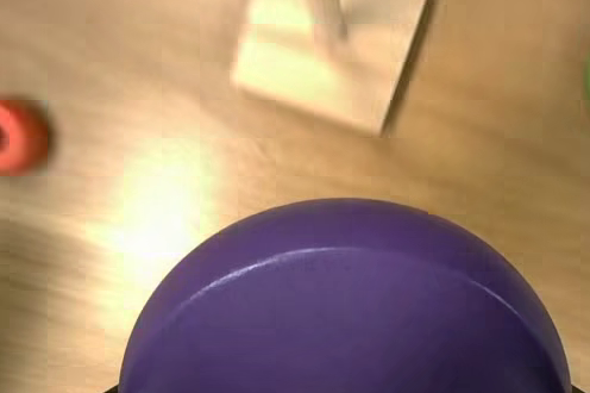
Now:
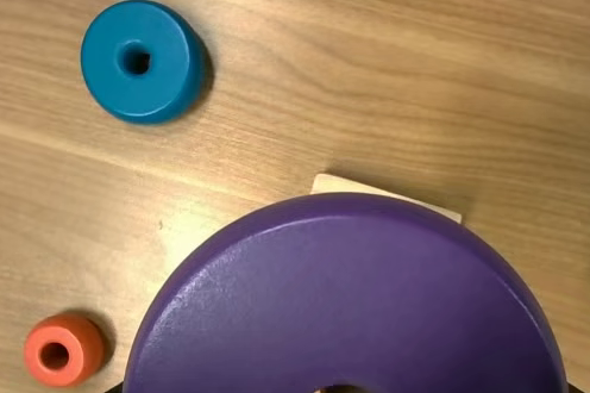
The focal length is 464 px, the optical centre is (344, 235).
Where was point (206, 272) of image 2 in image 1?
moved
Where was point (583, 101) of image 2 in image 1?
out of view
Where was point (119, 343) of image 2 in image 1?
[59, 133]
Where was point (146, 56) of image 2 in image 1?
out of view
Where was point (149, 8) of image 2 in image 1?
out of view
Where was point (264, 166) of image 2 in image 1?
out of view
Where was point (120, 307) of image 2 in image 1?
[58, 92]
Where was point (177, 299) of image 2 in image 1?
moved
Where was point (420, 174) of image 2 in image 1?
out of view
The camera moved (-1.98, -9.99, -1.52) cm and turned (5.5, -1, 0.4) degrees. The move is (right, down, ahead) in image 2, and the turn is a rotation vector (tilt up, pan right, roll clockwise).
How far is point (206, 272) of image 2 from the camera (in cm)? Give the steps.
Same point in image 1: it moved, so can't triangulate
Depth ≈ 6.8 cm
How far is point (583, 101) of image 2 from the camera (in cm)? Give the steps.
Same point in image 1: out of view, so can't triangulate
Depth ≈ 26.6 cm
